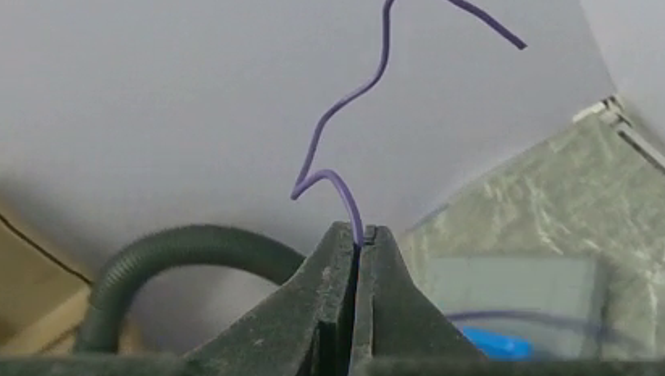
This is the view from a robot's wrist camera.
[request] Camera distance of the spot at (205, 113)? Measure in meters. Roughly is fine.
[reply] 0.75 metres
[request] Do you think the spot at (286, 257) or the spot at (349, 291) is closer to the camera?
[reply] the spot at (349, 291)
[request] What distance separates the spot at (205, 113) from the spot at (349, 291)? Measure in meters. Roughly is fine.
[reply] 0.67 metres
